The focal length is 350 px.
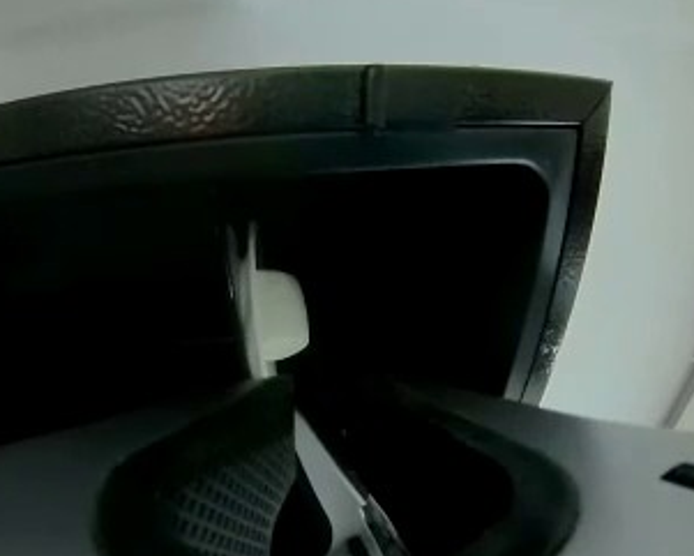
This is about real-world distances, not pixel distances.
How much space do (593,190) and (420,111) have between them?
8.8cm

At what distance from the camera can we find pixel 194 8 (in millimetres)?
350

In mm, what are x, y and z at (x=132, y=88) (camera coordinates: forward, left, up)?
(79, 62, 52)

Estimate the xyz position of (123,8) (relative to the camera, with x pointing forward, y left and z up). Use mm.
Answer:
(327, 307, 350)

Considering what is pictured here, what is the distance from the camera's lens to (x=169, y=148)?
0.090 metres

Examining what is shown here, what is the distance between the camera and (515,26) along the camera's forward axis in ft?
1.430

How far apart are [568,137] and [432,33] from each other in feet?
1.441

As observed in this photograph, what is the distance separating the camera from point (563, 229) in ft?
0.436

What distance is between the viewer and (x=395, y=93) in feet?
0.308

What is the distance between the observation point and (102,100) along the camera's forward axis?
0.258 ft

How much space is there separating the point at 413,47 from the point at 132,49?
40.7 cm

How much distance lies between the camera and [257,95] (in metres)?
0.088

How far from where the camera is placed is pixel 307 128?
95 mm

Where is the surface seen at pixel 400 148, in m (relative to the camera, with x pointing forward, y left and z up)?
(0.104, -0.017, 0.041)

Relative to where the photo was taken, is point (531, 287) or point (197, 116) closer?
point (197, 116)

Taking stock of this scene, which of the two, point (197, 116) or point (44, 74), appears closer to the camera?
point (197, 116)

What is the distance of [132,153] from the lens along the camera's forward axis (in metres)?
0.088

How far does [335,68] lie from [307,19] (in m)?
0.417

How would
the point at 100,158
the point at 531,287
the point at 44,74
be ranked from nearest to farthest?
the point at 100,158, the point at 531,287, the point at 44,74

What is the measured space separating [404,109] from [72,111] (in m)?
0.102

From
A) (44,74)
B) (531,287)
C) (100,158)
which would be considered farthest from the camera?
(44,74)

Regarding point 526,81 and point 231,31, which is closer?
point 526,81
